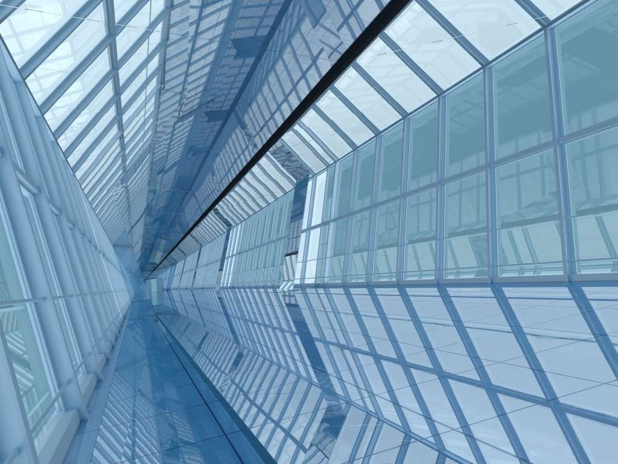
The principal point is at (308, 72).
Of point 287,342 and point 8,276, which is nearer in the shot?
point 287,342

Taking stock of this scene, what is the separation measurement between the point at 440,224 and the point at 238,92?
6.37 m

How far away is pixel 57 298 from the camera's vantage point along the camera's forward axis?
4960mm

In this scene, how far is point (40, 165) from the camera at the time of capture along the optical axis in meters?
8.25

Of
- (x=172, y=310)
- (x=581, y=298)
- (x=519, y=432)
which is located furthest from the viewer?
(x=172, y=310)

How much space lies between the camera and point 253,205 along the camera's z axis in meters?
27.2

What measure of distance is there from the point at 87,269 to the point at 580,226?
42.8 metres

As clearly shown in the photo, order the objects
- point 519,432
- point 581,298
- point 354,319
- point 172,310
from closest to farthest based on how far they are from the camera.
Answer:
point 519,432
point 581,298
point 354,319
point 172,310

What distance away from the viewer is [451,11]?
6.97 metres

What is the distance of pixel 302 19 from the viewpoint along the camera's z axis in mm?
6402

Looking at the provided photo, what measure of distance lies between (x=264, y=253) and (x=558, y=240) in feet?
86.2

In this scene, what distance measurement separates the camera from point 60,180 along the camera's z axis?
33.1ft

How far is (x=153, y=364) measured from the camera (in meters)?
6.37

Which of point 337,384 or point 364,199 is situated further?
point 364,199

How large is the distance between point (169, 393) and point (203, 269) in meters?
52.9

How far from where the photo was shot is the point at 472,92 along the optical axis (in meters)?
45.4

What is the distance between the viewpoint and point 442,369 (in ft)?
12.5

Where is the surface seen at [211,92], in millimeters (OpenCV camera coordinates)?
(-1692, 349, 8872)

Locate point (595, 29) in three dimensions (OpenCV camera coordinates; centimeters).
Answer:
(2807, -424, 5008)

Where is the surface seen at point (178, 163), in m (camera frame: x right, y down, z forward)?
(-3.53, 2.47, 13.89)

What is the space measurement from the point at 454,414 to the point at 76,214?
1091 centimetres

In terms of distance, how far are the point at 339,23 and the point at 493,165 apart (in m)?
6.02
